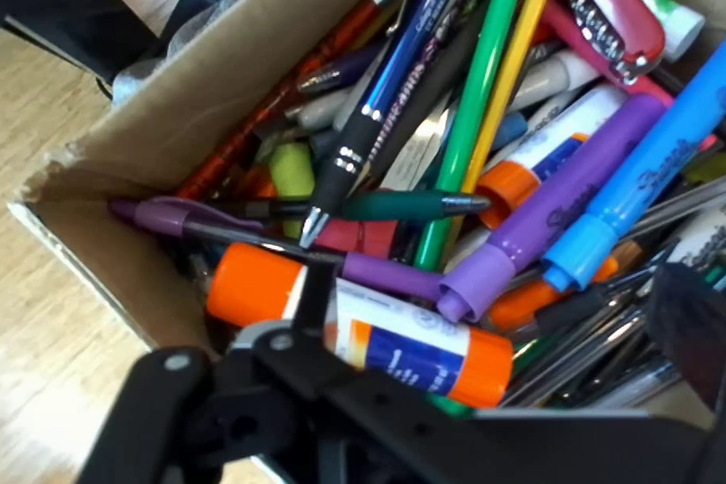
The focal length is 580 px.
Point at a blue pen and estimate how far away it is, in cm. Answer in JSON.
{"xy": [386, 82], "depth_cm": 20.6}
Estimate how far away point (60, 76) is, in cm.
121.5
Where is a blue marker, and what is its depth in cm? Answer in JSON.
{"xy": [659, 160], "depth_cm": 20.7}
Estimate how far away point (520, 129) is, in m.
0.24
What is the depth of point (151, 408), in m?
0.10
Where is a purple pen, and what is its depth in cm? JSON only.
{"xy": [270, 244], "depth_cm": 20.8}
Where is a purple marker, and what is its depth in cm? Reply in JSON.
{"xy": [558, 200], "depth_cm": 20.7}
